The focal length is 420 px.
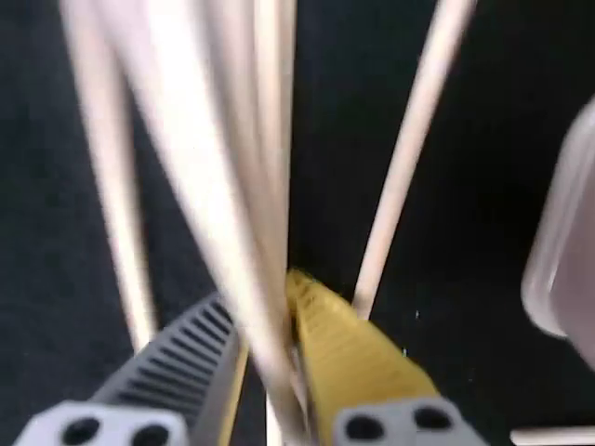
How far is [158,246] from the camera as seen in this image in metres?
0.110

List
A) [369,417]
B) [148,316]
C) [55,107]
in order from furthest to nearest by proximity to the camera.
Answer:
[148,316] > [55,107] > [369,417]

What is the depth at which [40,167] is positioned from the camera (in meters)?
0.101

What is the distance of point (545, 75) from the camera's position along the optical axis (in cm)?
9.0

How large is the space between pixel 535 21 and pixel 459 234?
4.9 cm

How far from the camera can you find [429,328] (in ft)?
0.393

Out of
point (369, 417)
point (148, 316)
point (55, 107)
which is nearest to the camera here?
point (369, 417)

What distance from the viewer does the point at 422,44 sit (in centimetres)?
8.8

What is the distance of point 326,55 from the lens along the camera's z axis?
0.292ft

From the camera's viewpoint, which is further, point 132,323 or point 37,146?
point 132,323

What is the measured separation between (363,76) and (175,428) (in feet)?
0.253

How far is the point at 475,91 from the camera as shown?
0.302ft

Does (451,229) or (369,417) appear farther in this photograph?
(451,229)

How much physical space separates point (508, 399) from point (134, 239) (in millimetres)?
121

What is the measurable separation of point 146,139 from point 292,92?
3.4 cm

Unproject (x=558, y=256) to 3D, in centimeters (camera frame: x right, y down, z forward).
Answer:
(7.0, 1.0, 10.9)

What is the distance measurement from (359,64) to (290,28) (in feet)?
0.054

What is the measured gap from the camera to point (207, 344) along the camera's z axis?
0.097 metres

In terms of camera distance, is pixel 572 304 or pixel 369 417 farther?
pixel 572 304

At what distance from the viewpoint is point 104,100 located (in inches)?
3.61

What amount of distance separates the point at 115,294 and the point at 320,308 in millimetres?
56

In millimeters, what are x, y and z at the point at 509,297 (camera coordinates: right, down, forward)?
(60, 22, 116)

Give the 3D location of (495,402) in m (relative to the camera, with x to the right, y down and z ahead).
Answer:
(0.065, 0.058, 0.132)
